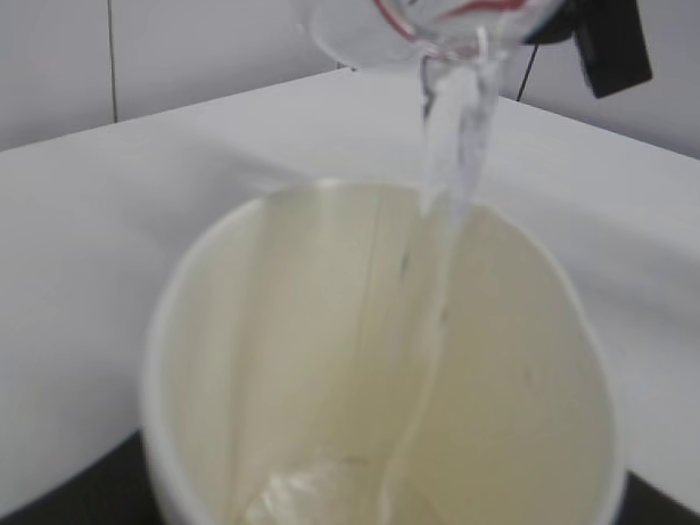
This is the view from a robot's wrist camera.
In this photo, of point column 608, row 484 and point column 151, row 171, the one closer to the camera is point column 608, row 484.
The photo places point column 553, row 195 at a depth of 42.1cm.
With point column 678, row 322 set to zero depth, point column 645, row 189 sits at 14.8cm.
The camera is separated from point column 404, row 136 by 47.0cm.
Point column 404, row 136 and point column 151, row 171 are 21.3cm apart.
